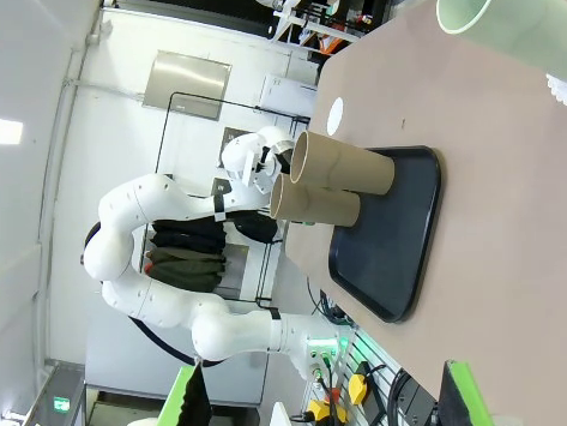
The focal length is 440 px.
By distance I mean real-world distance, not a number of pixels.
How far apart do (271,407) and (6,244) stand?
2899 millimetres

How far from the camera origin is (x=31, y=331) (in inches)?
155.27

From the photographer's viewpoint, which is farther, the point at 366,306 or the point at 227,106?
the point at 227,106

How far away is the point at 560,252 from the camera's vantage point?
13.63 inches

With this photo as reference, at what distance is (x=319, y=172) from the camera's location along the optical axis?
66.5cm

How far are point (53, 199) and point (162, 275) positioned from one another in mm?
1428

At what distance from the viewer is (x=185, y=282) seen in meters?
4.130

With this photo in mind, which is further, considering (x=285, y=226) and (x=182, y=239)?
(x=285, y=226)

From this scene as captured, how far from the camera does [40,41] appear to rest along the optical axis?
294.9 cm

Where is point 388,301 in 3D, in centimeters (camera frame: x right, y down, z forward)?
(16.1, 13.5, 64.2)

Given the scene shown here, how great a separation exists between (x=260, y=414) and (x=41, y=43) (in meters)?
4.146

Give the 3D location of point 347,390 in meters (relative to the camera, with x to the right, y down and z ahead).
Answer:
(0.159, 0.451, 1.037)

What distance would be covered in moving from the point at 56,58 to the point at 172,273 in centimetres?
232.3

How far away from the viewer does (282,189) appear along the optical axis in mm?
764

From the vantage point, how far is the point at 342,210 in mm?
803

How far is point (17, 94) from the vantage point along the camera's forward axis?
9.205 feet

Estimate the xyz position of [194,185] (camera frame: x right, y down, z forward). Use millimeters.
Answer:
(-907, -288, 4385)

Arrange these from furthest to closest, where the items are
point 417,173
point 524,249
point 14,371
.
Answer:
point 14,371
point 417,173
point 524,249

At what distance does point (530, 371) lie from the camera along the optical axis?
34.9cm

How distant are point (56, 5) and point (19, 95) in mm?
841

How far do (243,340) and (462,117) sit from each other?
75.7 cm

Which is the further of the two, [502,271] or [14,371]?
[14,371]

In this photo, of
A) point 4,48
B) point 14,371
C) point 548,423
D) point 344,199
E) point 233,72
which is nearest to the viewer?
point 548,423
